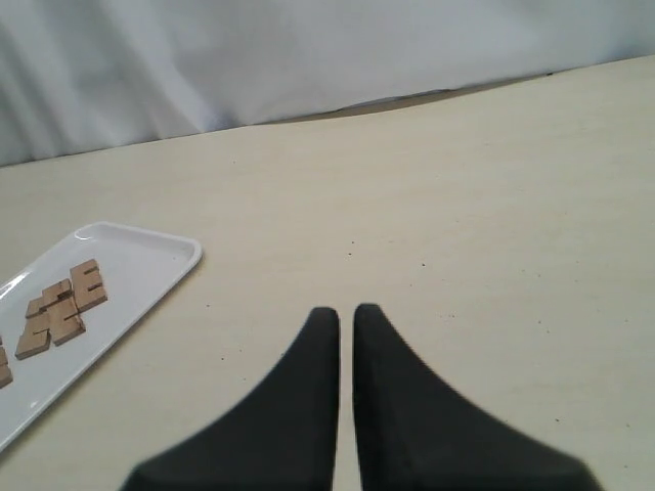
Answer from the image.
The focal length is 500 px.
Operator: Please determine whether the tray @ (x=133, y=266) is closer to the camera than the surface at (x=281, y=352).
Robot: nope
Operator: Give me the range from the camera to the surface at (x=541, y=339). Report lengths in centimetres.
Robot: 33.1
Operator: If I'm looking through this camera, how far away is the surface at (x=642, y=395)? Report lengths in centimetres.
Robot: 28.6
